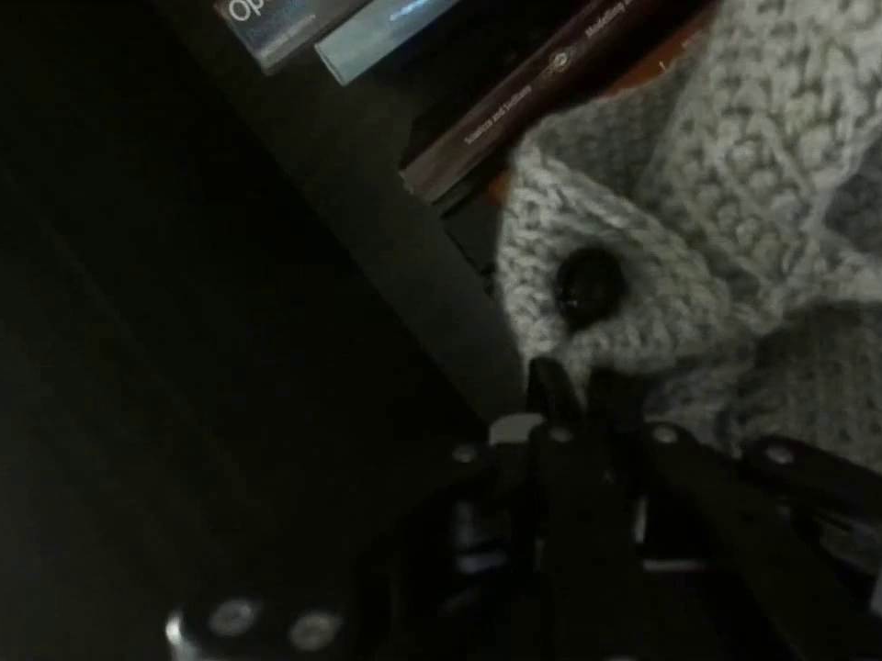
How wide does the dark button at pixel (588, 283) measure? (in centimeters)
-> 1.6 cm
